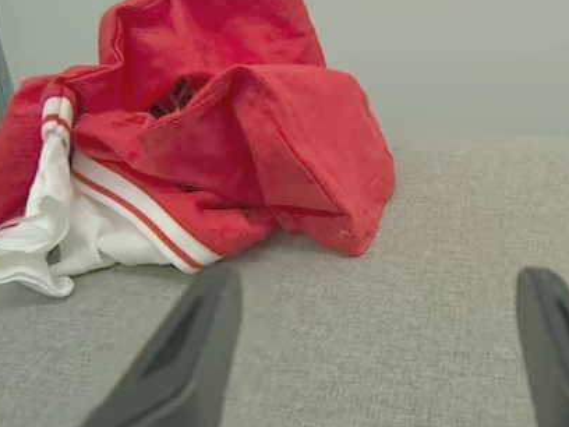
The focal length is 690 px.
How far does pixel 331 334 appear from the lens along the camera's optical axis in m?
0.288

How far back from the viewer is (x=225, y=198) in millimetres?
349

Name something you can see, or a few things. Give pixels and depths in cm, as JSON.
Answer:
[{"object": "garment", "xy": [205, 119], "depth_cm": 32.3}]

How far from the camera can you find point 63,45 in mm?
858

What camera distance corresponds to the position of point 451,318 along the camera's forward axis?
11.40 inches

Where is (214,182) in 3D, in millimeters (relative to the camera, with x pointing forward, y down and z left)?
(342, -15, 34)

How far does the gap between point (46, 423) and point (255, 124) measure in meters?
0.154

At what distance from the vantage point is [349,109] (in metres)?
0.370

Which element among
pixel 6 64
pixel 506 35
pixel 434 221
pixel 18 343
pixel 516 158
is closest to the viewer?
pixel 18 343

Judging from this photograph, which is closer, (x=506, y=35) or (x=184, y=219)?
(x=184, y=219)

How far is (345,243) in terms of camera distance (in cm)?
33.5

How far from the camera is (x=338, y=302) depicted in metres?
0.309

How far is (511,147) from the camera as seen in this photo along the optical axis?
462 millimetres

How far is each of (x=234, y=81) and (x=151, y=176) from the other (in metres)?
0.067

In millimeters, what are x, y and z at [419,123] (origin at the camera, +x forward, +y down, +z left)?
(774, -104, -154)

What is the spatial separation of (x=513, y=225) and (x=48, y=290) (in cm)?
23.9

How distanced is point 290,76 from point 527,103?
0.477 meters
